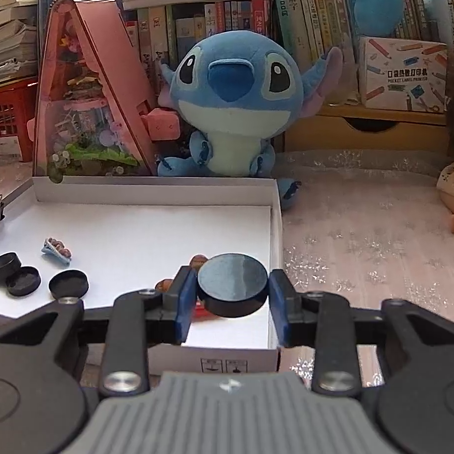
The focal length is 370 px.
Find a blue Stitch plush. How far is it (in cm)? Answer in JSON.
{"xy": [237, 87], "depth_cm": 36.6}
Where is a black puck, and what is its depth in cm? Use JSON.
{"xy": [25, 279], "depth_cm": 28.3}
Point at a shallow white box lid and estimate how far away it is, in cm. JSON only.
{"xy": [130, 232], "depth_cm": 36.1}
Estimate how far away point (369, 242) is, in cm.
33.7
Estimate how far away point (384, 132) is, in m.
0.469
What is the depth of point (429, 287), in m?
0.270
